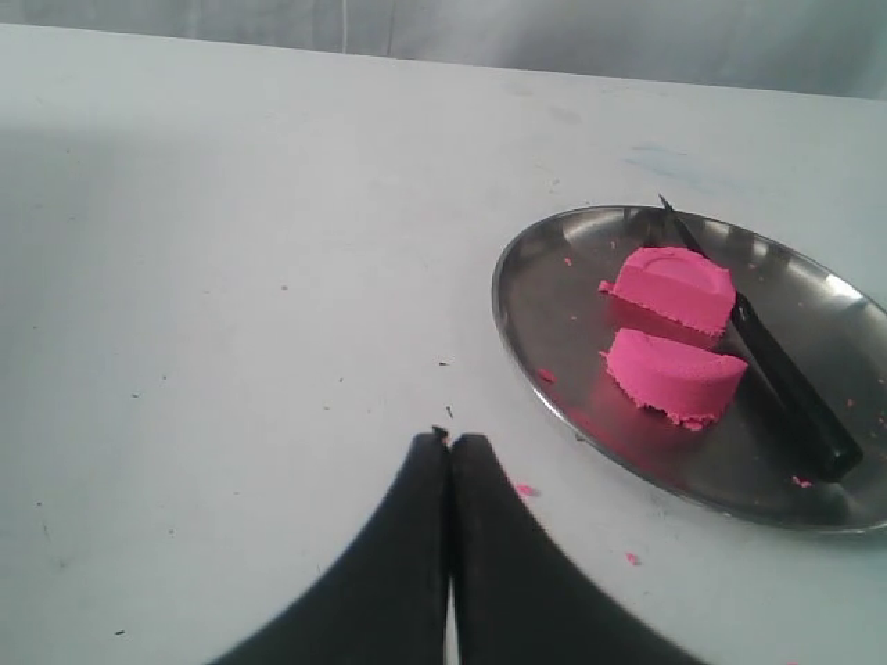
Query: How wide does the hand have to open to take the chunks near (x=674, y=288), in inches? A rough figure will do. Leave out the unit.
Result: 2
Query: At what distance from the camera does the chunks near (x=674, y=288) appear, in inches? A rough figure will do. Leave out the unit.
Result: 16
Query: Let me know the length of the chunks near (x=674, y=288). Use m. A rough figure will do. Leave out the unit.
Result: 0.07
